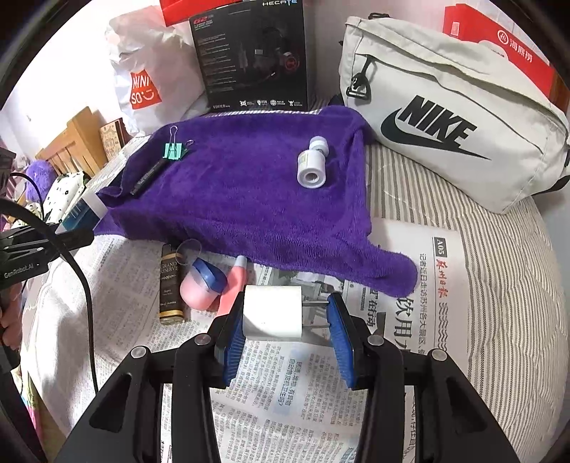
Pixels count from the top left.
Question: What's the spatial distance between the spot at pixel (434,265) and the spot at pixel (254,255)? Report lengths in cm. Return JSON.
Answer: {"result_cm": 15.5}

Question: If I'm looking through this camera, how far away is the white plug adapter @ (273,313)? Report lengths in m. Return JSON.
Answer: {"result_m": 0.101}

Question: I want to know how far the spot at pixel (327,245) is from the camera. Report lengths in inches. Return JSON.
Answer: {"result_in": 5.7}

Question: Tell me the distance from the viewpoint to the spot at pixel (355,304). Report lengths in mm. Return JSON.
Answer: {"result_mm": 157}

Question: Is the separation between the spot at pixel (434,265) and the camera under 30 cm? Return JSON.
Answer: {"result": true}

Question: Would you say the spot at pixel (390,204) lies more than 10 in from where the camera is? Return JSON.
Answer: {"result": false}

